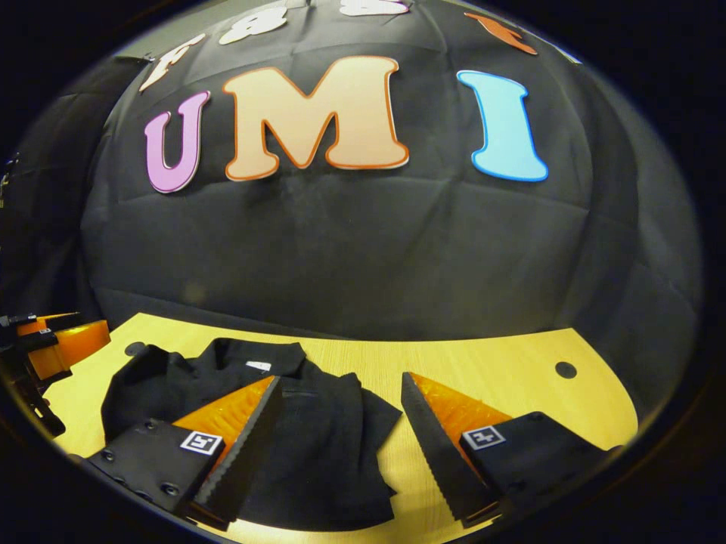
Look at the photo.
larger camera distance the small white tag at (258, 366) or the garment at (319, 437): The small white tag
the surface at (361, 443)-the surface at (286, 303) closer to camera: The surface at (361, 443)
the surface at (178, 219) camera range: 43.8 cm
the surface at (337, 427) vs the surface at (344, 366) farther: The surface at (344, 366)
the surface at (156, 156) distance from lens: 39.5 cm
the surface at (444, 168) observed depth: 36.8 cm
